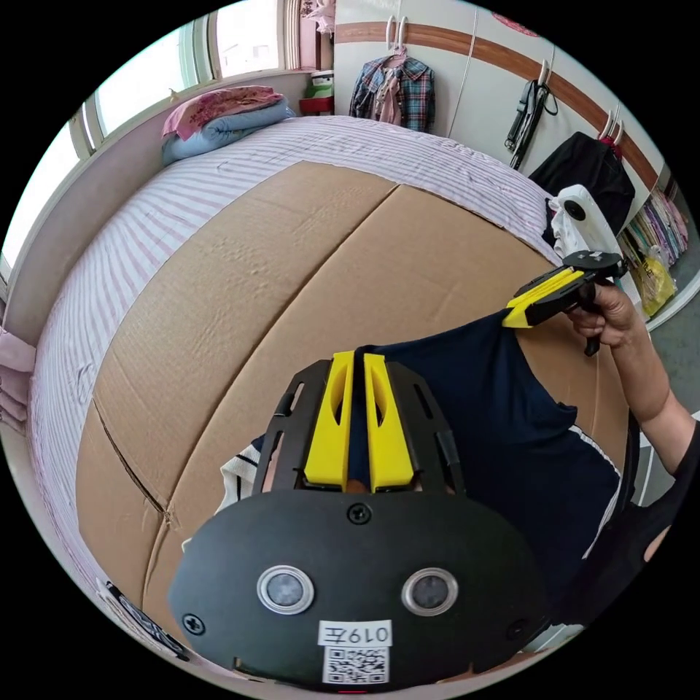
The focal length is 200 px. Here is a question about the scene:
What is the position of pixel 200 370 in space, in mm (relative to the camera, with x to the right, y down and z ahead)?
(-194, 21, 216)

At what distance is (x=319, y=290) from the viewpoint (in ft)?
0.840

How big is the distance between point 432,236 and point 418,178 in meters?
0.302

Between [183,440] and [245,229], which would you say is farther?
[245,229]

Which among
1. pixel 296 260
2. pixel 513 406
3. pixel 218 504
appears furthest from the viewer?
pixel 296 260

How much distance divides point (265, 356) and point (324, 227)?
0.229 m

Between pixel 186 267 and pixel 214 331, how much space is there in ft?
0.536

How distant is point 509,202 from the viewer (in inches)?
16.47

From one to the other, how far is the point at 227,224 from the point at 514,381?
1.755 feet

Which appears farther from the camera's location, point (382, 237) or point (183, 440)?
point (382, 237)

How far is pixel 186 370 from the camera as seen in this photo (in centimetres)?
21.4

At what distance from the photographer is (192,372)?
8.41 inches

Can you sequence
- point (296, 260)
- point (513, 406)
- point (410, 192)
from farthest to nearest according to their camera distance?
1. point (410, 192)
2. point (296, 260)
3. point (513, 406)

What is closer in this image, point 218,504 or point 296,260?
point 218,504

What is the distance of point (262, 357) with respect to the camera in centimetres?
22.6

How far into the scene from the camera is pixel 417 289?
10.30 inches

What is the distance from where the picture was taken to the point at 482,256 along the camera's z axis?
28.8cm

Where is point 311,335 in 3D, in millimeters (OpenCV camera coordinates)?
(-49, -23, 237)

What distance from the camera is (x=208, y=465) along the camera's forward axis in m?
0.182

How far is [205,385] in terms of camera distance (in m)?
0.211

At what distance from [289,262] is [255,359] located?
14.7 cm

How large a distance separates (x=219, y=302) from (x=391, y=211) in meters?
0.325

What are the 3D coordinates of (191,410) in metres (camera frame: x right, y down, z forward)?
(-0.200, 0.069, 0.200)
